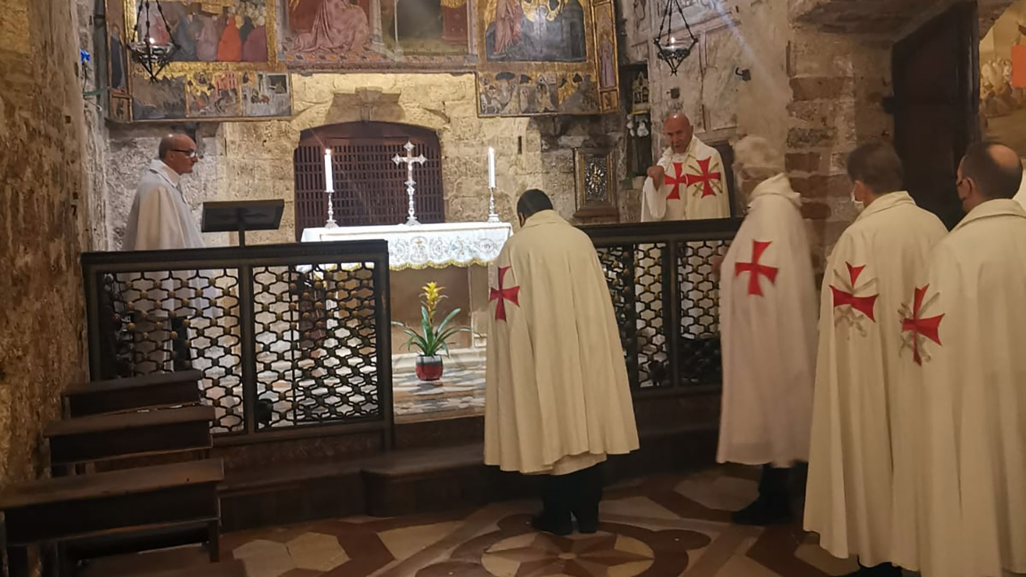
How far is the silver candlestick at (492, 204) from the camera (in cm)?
857.8
